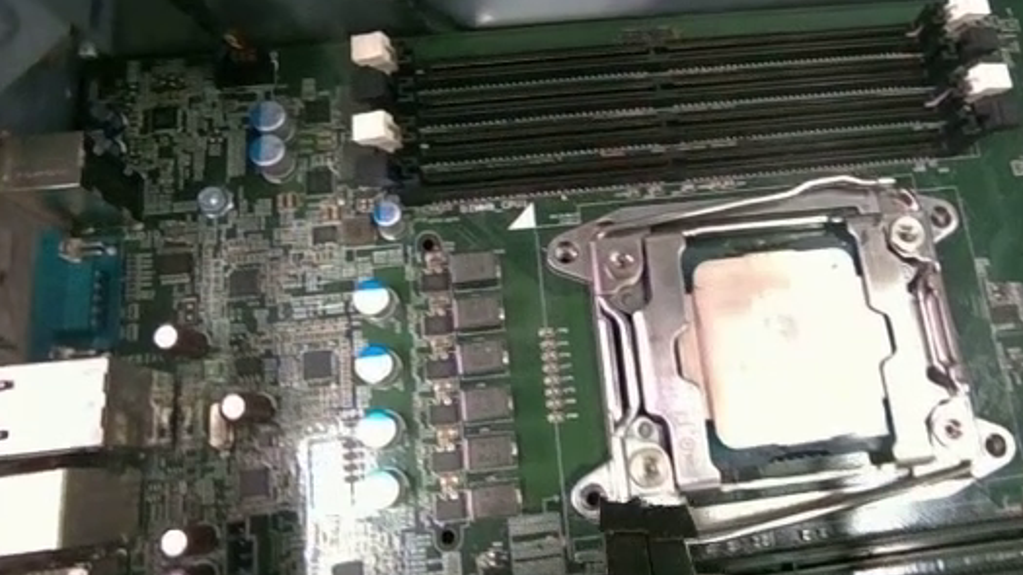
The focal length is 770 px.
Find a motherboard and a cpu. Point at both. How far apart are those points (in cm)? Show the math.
Motherboard: at (213, 353), depth ≈ 17.6 cm
Cpu: at (786, 353), depth ≈ 17.6 cm
Offset across the image ≈ 13.2 cm
Depth offset = 17.6 − 17.6 = 0.0 cm
Distance = √(offset across the image² + depth offset²) = √(13.2² + 0.0²) = 13.2 cm
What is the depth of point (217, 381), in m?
0.17
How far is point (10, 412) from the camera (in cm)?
14.2
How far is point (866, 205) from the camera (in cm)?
19.2
